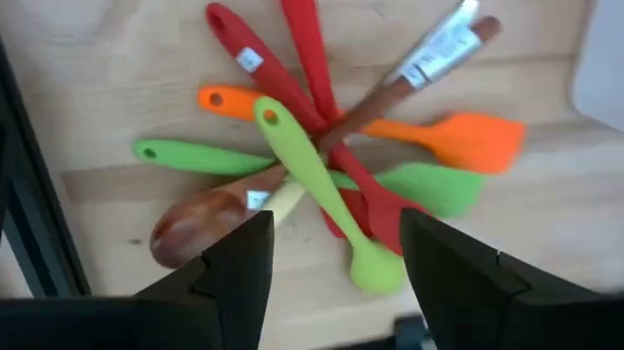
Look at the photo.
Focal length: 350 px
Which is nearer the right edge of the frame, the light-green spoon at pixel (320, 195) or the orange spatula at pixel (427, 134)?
the orange spatula
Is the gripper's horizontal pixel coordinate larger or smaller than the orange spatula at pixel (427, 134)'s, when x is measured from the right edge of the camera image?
larger
